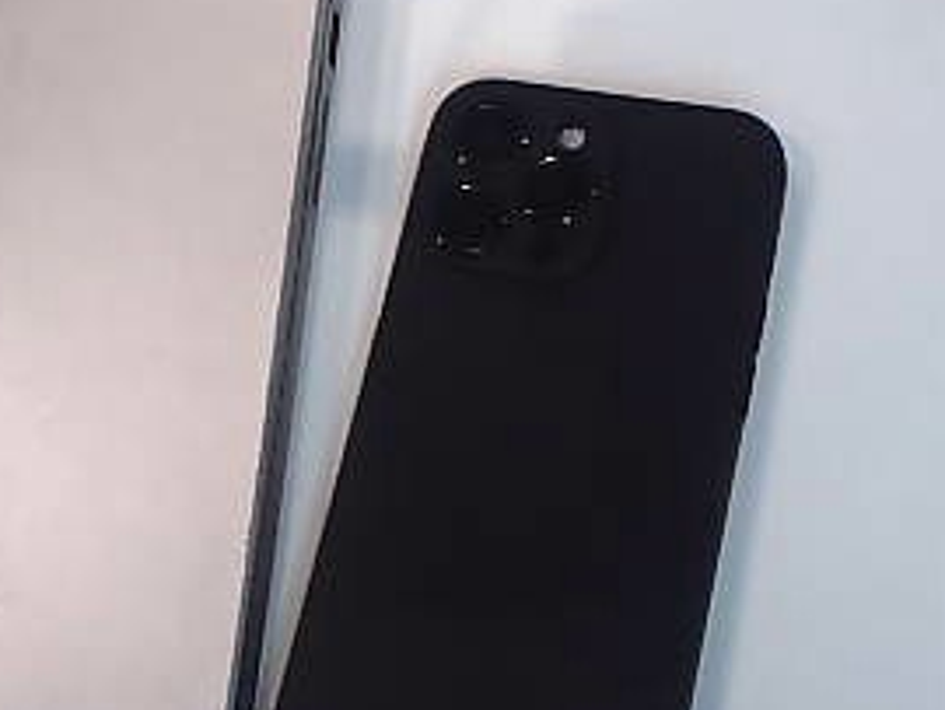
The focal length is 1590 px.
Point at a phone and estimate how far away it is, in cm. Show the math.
Position in the image: (505, 610)
Edges: (347, 444), (723, 527)
Size in the image = sqrt((723 - 347)^2 + (527 - 444)^2) = 385 px
Actual size: about 7.6 cm
Distance = focal length * actual size / size in the image = 1590 * 7.6 / 385 = 31.4 cm
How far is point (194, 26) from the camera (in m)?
0.36
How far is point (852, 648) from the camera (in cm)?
31.0
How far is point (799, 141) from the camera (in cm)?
34.6
